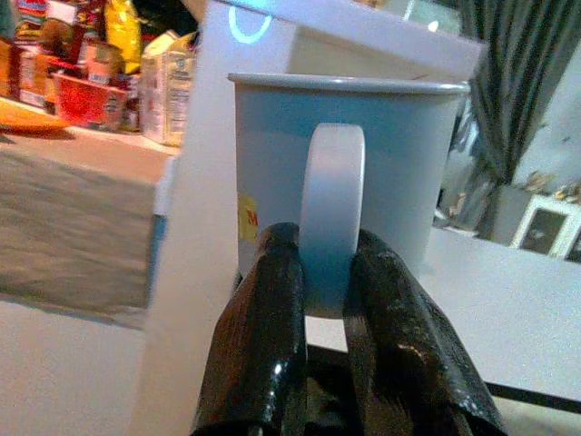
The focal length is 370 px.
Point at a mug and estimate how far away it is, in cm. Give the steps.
Location: (341, 154)
Edges: (335, 317), (348, 77)
Size in the image = sqrt((348 - 335)**2 + (317 - 77)**2) = 240 px
Actual size ~ 6.1 cm
Distance from the camera = focal length * actual size / size in the image = 370 * 6.1 / 240 = 9.4 cm
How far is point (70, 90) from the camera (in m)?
0.636
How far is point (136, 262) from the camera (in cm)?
42.4
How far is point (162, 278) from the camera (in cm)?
43.6
